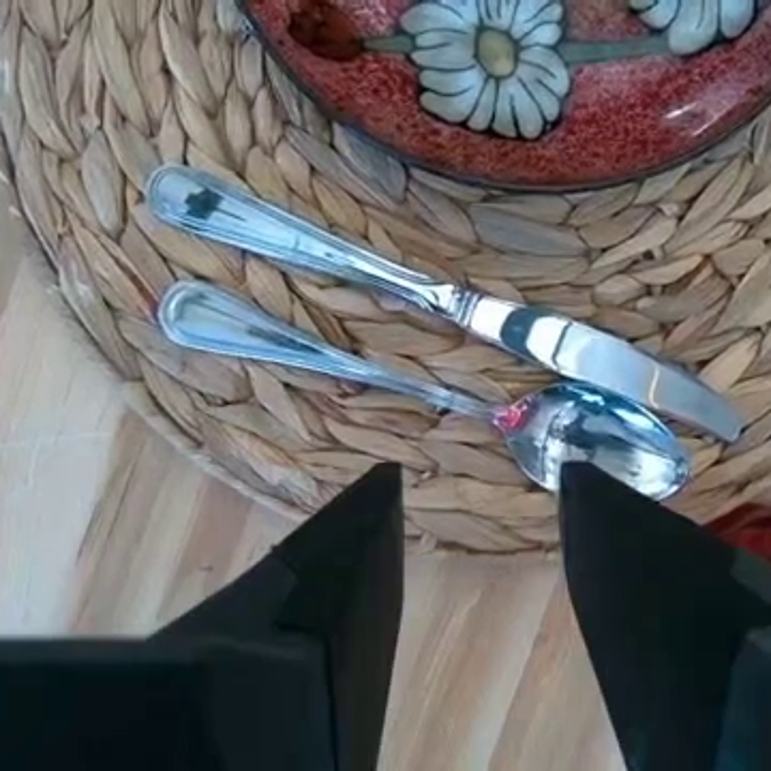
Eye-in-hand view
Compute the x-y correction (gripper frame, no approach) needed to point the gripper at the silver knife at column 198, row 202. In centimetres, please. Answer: left: 8.4, up: 3.2
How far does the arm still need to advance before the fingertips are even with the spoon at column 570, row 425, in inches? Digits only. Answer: 4.1
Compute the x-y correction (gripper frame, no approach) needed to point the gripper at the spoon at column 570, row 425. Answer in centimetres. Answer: right: 3.7, down: 3.2
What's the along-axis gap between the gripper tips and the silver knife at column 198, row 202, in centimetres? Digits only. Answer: 14.1
